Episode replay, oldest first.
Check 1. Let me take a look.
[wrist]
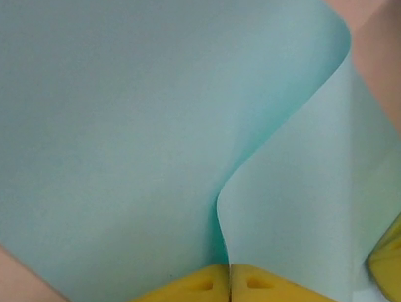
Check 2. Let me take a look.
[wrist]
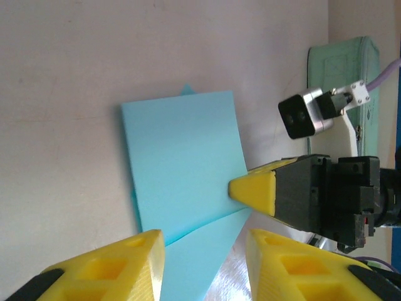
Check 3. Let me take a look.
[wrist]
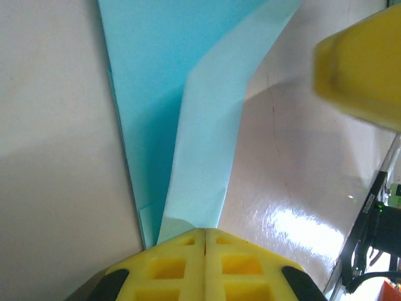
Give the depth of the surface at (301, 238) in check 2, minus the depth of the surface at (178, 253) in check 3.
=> 37.7 centimetres
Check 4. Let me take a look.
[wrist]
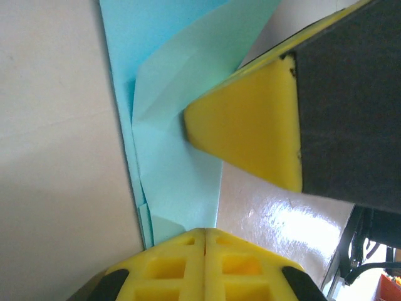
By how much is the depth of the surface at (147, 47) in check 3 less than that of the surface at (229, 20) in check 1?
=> 2.9 centimetres
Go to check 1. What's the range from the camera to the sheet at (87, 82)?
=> 8.5 centimetres
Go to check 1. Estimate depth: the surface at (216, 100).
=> 9.8 centimetres
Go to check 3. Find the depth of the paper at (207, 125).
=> 9.2 centimetres
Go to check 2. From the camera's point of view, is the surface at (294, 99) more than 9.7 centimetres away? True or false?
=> True
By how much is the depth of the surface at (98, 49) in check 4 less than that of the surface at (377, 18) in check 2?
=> 48.5 centimetres
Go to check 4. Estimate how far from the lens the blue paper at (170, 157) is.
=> 8.3 centimetres
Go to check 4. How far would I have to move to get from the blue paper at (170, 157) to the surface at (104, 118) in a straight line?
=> 2.6 centimetres
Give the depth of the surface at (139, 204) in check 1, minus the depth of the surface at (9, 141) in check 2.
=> -2.4 centimetres
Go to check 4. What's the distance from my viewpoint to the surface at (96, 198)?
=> 6.7 centimetres
